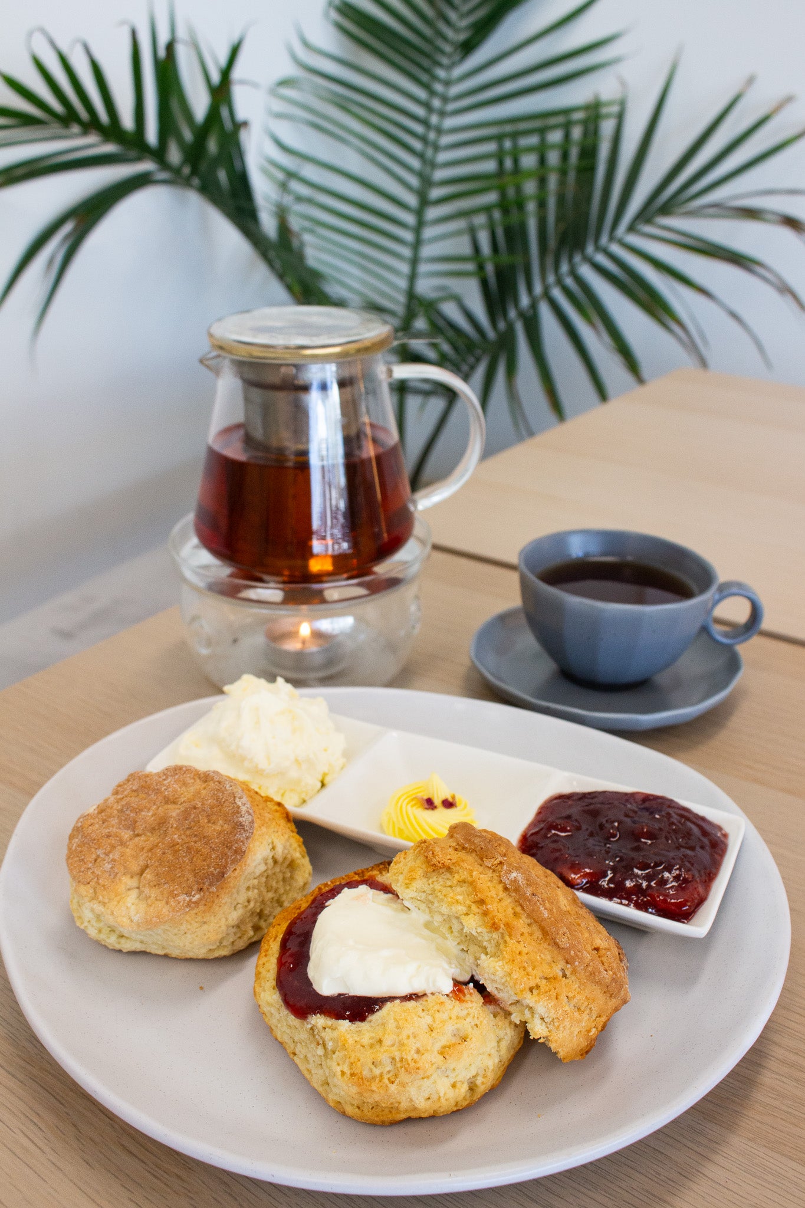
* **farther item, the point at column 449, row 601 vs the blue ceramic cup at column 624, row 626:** the point at column 449, row 601
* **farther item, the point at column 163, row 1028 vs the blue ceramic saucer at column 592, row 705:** the blue ceramic saucer at column 592, row 705
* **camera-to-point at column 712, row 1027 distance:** 50.4 centimetres
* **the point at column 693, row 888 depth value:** 54.3 centimetres
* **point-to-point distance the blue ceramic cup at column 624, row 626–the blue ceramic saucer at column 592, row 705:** 5.0 centimetres
